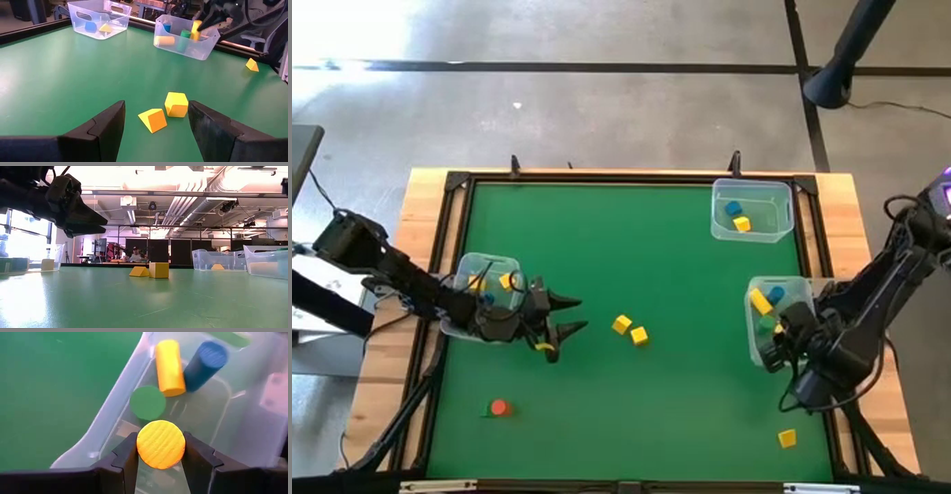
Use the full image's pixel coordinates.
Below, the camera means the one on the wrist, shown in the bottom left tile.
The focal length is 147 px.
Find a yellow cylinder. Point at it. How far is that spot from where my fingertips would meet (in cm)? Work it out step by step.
Where the fingertips would meet: pixel (160, 438), depth: about 10.9 cm
Yellow cylinder: pixel (161, 444), depth: about 8.8 cm
Ahead = object depth - fingertip depth = 8.8 - 10.9 = -2.1 cm
Right of the fingertips: about -0.2 cm
Down from the fingertips: about 0.0 cm
Distance = sqrt(ahead^2 + right^2 + down^2) = sqrt((-2.1)^2 + (-0.2)^2 + 0.0^2) = 2.1 cm
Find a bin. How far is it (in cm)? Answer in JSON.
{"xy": [112, 399], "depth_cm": 19.2}
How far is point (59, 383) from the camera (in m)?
0.195
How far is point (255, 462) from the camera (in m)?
0.164
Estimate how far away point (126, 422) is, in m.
0.187
